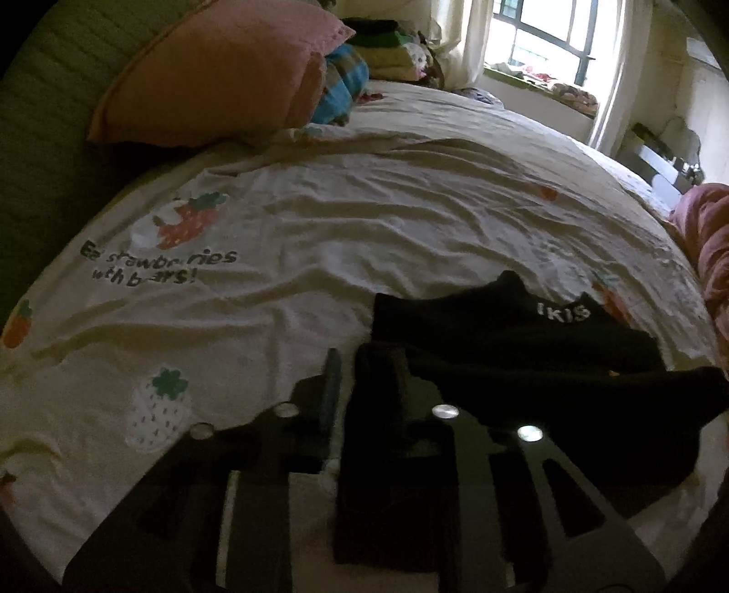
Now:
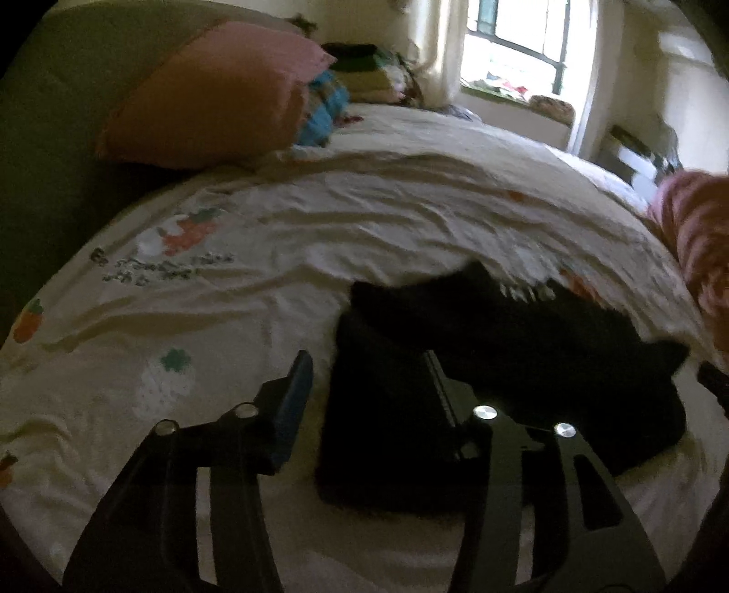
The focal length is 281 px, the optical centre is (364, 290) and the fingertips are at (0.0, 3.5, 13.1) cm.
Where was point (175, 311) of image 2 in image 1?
[167, 323]
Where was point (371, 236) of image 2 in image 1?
[395, 233]
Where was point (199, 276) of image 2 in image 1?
[196, 278]
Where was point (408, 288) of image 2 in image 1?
[438, 304]
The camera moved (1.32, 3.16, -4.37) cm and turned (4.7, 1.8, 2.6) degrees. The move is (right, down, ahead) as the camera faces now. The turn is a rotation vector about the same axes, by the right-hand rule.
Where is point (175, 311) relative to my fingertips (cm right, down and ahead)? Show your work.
In image 1: (167, 323)
Lens distortion: too large to triangulate
Depth by eye: about 23.5 cm
Right of the camera: about -19.0 cm
Down from the camera: about 2.1 cm
Offset = (right, down, depth) - fingertips = (-19.0, 2.1, 23.5) - (0.0, 3.5, 13.1) = (-19.0, -1.4, 10.4) cm
Between the fingers? no
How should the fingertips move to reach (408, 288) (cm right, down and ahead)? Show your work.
In image 1: (438, 304)
Lens distortion: small
Corrected for the turn = (438, 304) rotated by (-4.7, -1.8, -2.6) degrees = (430, 324)
Parallax in y = 324 - 288 = 36 px
Pixels from centre = 324 - 290 = 34 px
Depth = (focal length * move down - pixels from centre * move ahead) / parallax = (281 * 3.16 - 34 * (-4.37)) / 36 = (887.96 - (-148.58)) / 36 = 1036.54 / 36 = 28.8 cm
Right of the camera = (x - centre x) * depth / focal length = (408 - 364) * 28.8 / 281 = 4.5 cm
Down from the camera = (y - centre y) * depth / focal length = (288 - 290) * 28.8 / 281 = -0.2 cm
Offset = (right, down, depth) - fingertips = (4.5, -0.2, 28.8) - (0.0, 3.5, 13.1) = (4.5, -3.7, 15.7) cm
Between the fingers? no
